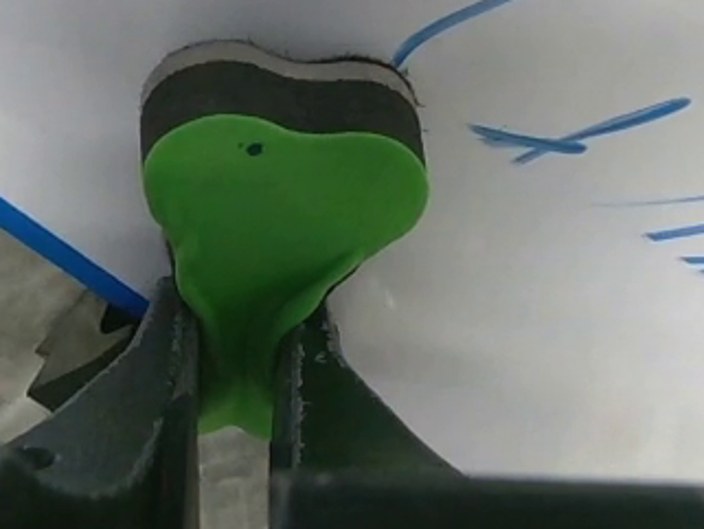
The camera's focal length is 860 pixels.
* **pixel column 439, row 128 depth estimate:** 14 cm.
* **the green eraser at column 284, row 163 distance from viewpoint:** 11 cm.
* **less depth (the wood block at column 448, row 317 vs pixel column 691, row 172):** Wood block not found.
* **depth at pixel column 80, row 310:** 18 cm.
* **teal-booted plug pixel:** Not in view.
